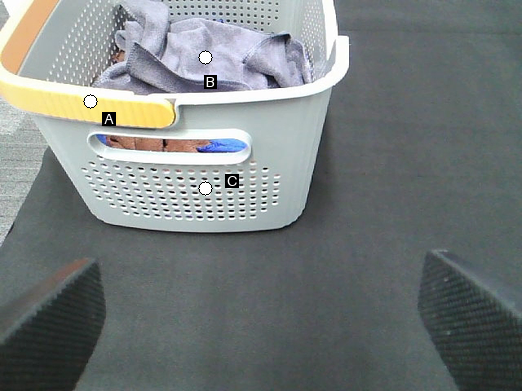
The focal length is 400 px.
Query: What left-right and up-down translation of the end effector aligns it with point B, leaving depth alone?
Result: Left by 6.0 cm, up by 3.5 cm
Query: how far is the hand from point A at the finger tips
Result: 19.8 cm
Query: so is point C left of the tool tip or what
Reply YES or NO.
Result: YES
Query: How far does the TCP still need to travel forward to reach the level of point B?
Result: 41.2 cm
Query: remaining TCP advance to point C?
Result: 21.8 cm
